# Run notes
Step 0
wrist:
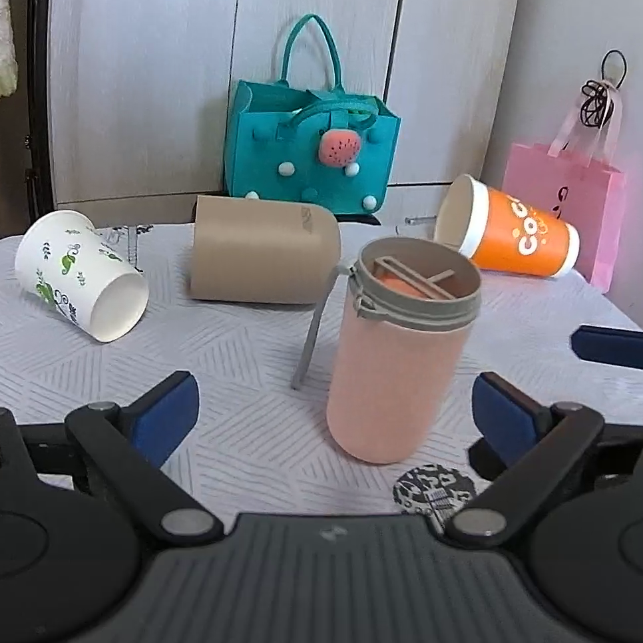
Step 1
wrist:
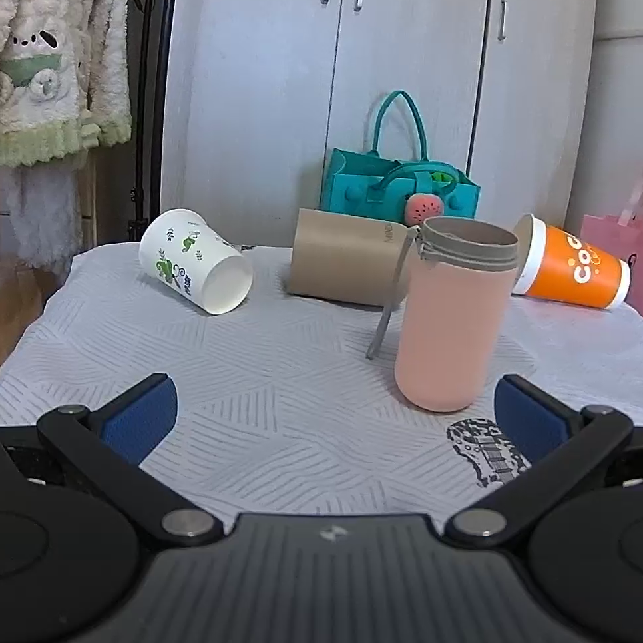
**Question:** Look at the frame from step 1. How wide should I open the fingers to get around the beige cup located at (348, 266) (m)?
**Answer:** approx. 0.087 m

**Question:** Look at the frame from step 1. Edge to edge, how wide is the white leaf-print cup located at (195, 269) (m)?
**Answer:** approx. 0.056 m

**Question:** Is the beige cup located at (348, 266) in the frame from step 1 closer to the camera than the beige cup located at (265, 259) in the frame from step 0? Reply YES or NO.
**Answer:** NO

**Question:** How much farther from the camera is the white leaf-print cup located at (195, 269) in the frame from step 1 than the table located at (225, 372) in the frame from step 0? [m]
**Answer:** 0.068 m

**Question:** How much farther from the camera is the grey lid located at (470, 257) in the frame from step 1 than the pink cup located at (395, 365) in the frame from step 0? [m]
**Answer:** 0.042 m

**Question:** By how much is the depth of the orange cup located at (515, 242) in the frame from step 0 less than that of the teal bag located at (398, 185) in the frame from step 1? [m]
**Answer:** 0.445 m

